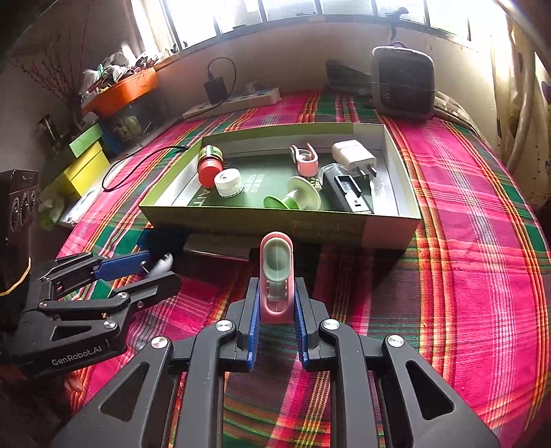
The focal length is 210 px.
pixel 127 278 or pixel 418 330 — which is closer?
pixel 418 330

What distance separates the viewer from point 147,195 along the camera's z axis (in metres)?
0.190

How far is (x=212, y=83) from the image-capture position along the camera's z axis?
416 millimetres

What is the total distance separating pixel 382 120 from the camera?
0.285 m

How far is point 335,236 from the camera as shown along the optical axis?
0.143 metres

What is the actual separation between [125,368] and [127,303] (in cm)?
6.3

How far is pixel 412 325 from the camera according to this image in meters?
0.103

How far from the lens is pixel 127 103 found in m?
0.411

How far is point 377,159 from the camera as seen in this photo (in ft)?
0.687

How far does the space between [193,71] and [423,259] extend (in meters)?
0.698

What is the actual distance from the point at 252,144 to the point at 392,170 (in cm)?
17.3

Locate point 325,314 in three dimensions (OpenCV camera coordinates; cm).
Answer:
(2.3, 3.7, 8.7)

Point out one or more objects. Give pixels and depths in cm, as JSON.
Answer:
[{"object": "green spool", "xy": [296, 197], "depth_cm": 15.7}, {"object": "clip", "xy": [277, 279], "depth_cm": 10.4}, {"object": "white plug", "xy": [353, 154], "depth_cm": 18.8}, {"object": "box", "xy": [241, 217], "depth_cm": 15.2}]

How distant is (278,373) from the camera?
0.105m

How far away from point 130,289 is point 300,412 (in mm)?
127

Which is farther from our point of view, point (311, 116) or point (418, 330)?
point (311, 116)

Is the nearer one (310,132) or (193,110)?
(310,132)

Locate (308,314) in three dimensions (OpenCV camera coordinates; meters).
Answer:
(0.015, 0.036, 0.086)
